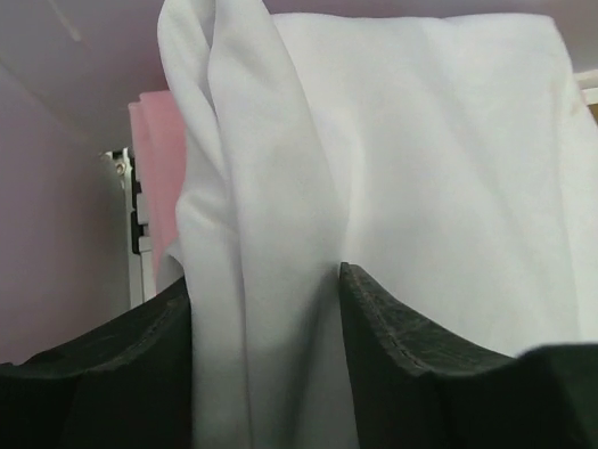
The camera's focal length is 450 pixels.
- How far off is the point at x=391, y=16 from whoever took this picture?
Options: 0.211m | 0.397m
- 0.211m
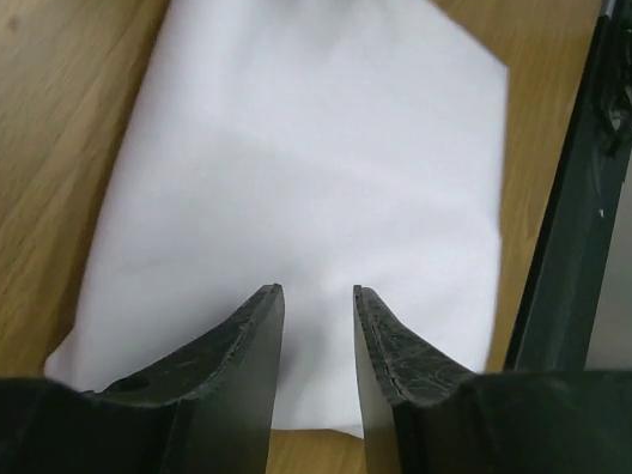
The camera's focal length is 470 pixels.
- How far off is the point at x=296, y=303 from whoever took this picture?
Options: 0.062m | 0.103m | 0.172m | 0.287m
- 0.172m
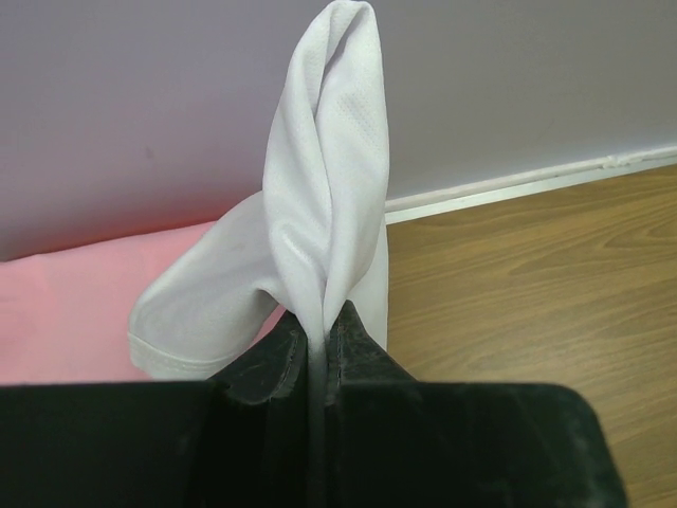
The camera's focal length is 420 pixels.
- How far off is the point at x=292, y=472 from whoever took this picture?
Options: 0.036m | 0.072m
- 0.072m
